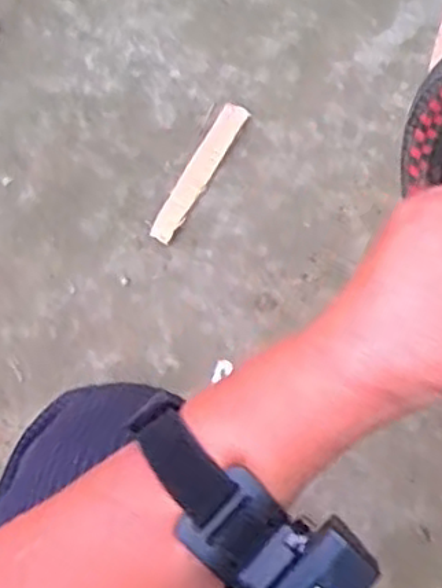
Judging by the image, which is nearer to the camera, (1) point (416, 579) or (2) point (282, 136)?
(1) point (416, 579)

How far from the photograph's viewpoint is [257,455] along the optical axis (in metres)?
0.319

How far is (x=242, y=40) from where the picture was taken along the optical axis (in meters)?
1.016

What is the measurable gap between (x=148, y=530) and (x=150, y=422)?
0.164 ft

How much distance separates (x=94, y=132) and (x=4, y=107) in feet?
0.424

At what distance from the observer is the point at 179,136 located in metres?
0.992

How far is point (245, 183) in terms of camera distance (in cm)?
97.3

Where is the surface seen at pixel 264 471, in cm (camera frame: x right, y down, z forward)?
(1.7, 6.9, 32.0)

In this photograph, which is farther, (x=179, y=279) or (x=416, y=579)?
(x=179, y=279)

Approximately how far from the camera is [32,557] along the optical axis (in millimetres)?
313

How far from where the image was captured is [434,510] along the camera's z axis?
81.5cm

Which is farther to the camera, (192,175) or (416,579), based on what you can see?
(192,175)

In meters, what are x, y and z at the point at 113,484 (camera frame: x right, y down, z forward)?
(-0.042, 0.074, 0.326)

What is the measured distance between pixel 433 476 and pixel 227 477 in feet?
1.846

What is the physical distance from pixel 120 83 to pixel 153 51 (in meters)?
0.062

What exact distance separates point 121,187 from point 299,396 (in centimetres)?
69.0

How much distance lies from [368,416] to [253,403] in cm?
4.7

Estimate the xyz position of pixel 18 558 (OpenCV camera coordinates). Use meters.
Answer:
(-0.076, 0.098, 0.314)

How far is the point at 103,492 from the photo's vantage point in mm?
327

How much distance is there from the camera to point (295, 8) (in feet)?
3.348

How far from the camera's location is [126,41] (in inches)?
40.69
